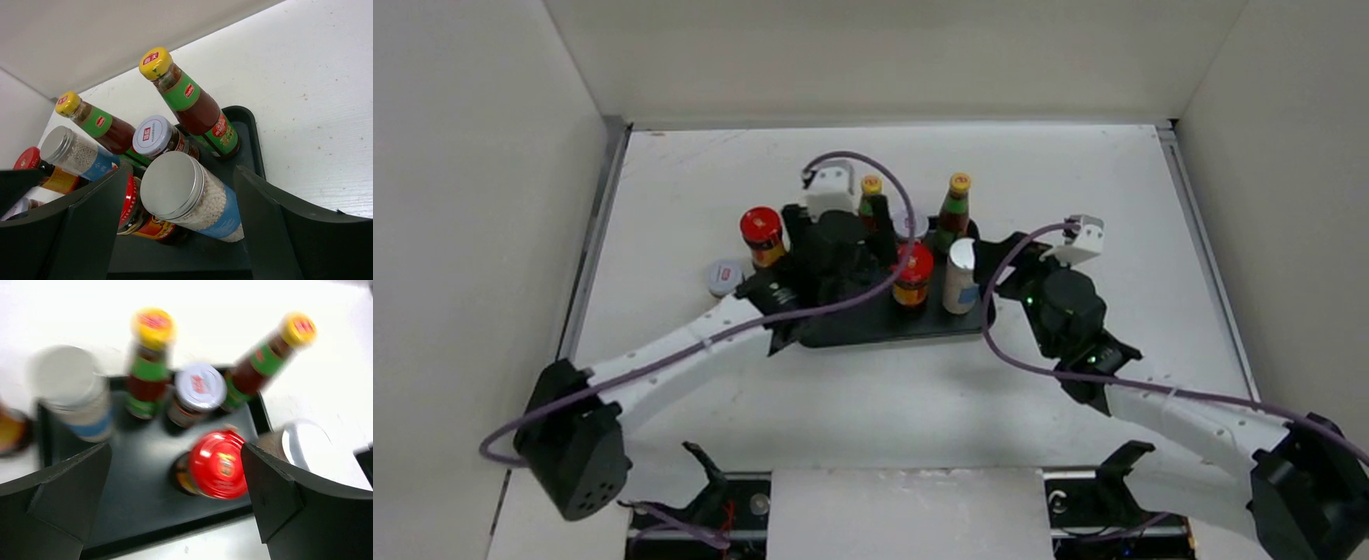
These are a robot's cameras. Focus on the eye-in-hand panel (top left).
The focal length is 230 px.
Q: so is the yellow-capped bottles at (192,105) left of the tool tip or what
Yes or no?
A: No
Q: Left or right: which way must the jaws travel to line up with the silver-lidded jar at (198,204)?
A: Right
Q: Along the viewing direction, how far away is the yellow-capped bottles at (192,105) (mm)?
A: 251 mm
